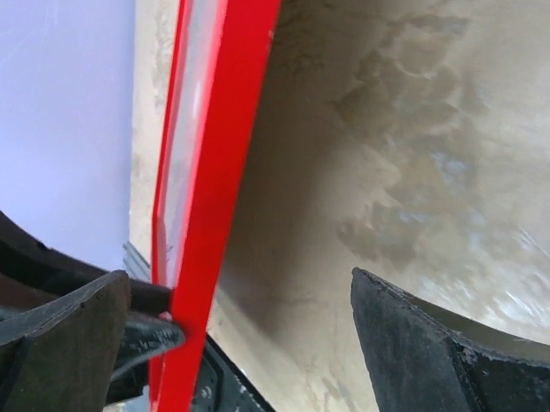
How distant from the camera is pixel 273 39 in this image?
31.9cm

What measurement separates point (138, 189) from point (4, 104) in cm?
23.7

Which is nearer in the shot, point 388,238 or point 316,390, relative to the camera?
point 388,238

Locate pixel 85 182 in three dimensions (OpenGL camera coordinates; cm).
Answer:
(-33.4, 4.2, -65.2)

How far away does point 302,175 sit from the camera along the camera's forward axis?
0.977ft

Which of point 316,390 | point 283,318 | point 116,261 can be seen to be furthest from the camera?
point 116,261

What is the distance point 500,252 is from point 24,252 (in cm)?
22.5

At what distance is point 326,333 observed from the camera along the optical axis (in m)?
0.286

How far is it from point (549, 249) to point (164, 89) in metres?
0.472

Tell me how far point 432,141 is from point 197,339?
0.168 m

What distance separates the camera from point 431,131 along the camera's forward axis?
8.39 inches

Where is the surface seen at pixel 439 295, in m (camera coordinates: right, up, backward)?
(0.088, -0.049, -0.214)

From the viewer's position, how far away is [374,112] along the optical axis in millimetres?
242

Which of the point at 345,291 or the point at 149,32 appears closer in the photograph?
the point at 345,291

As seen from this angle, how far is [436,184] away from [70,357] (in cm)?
19.0

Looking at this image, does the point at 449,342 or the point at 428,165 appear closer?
the point at 449,342

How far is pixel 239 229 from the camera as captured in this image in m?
0.377

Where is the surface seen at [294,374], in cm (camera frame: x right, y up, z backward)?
(1.6, -14.0, -31.9)

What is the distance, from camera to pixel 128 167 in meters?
0.688

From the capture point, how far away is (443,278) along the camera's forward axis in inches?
8.32

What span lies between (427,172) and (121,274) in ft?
0.546

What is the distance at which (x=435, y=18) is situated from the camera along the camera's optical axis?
8.22 inches

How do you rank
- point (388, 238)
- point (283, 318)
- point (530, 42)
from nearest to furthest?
point (530, 42), point (388, 238), point (283, 318)
